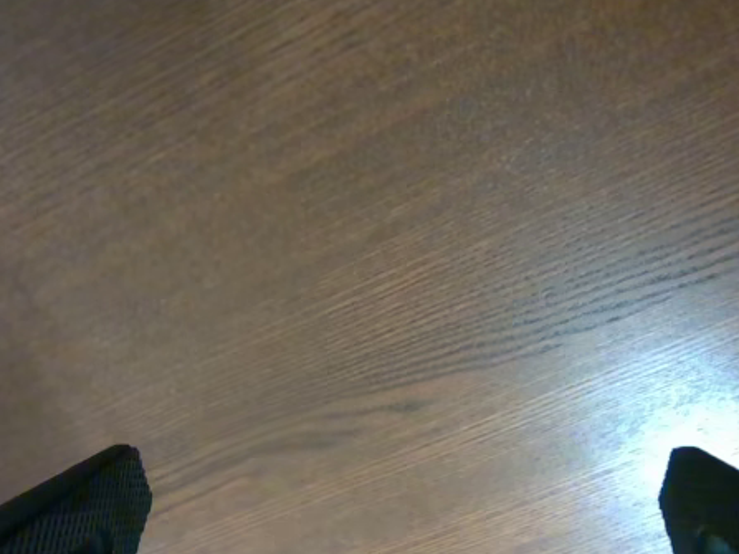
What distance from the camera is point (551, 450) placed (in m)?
0.275

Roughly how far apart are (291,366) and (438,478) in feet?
0.325

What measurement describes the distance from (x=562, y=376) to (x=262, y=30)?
0.720 ft

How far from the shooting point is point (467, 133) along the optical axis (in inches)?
9.68

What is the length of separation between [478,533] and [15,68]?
331 millimetres

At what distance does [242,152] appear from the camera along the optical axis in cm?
25.9

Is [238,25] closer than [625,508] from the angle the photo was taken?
Yes

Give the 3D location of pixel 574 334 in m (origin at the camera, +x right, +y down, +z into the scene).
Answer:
(0.102, 0.029, 0.260)

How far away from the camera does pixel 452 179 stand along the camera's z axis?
251 millimetres

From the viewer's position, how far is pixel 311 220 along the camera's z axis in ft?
0.862

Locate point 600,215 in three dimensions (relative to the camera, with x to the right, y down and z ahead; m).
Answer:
(0.109, -0.029, 0.247)

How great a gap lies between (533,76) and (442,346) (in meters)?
0.134

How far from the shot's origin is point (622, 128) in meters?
0.238

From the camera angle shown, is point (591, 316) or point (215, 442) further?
point (215, 442)

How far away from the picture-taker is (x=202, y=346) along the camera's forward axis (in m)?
0.283

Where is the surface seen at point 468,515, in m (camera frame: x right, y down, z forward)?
(0.054, 0.130, 0.288)

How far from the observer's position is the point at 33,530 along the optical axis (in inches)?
2.77

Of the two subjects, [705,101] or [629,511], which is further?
[629,511]

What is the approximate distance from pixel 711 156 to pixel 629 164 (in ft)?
0.123

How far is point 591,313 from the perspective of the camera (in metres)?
0.257

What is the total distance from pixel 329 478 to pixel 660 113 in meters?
0.246
